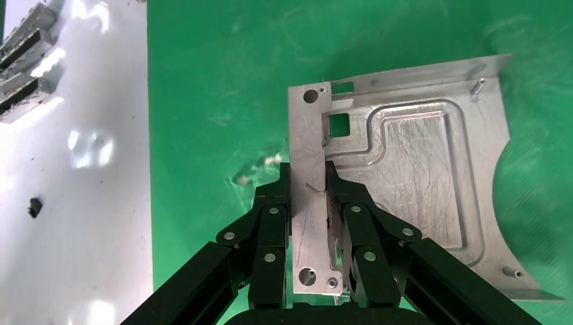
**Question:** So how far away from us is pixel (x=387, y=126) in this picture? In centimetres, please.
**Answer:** approx. 18 cm

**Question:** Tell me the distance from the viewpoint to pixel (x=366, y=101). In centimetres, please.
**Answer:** approx. 18 cm

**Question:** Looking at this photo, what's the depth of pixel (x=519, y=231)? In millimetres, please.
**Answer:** approx. 150 mm

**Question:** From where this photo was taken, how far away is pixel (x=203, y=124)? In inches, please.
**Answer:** approx. 9 in

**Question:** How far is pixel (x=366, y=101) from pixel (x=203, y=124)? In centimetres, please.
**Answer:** approx. 12 cm

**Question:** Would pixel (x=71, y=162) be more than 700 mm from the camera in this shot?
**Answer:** no

